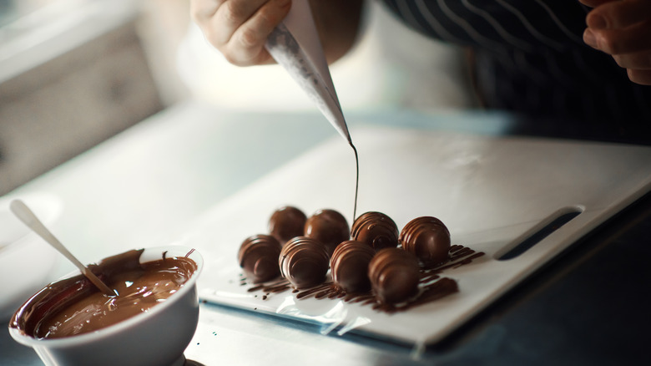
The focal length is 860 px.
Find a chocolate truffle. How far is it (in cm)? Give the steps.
Pixel: (394, 275)
Edge pixels: (390, 248), (398, 302)
Apparent size = sqrt((398 - 390)^2 + (302 - 248)^2) = 55 px
Actual size: about 3.0 cm
Depth = focal length * actual size / apparent size = 860 * 3.0 / 55 = 46.9 cm
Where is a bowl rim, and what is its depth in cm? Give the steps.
Pixel: (127, 322)
Edge pixels: (28, 345), (202, 263)
Apparent size = sqrt((202 - 28)^2 + (345 - 263)^2) = 192 px
Actual size: about 9.5 cm
Depth = focal length * actual size / apparent size = 860 * 9.5 / 192 = 42.6 cm
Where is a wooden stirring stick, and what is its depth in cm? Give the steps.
Pixel: (54, 241)
Edge pixels: (11, 202), (114, 295)
Apparent size = sqrt((114 - 11)^2 + (295 - 202)^2) = 139 px
Actual size: about 7.3 cm
Depth = focal length * actual size / apparent size = 860 * 7.3 / 139 = 45.2 cm
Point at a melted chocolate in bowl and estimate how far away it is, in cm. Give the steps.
Pixel: (96, 305)
Edge pixels: (9, 325), (196, 265)
Apparent size = sqrt((196 - 9)^2 + (325 - 265)^2) = 196 px
Actual size: about 10.7 cm
Depth = focal length * actual size / apparent size = 860 * 10.7 / 196 = 46.9 cm
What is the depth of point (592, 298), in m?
0.445
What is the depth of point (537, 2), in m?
0.625
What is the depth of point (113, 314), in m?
0.453
